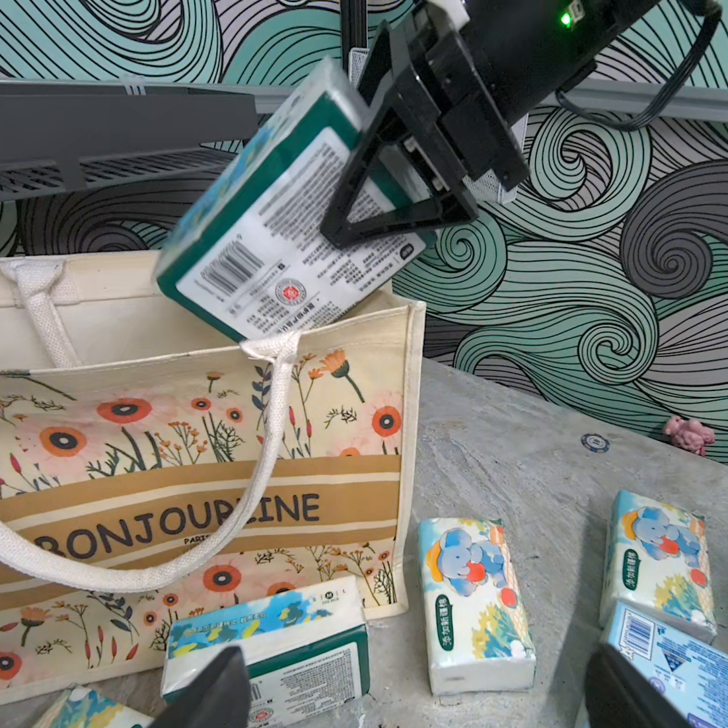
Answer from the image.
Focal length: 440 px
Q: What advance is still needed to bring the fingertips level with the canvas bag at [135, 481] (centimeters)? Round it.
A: 21 cm along the approach axis.
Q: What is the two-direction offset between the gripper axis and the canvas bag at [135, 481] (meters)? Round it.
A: The sideways and vertical offset from the gripper's axis to the canvas bag at [135, 481] is 0.21 m left and 0.11 m down.
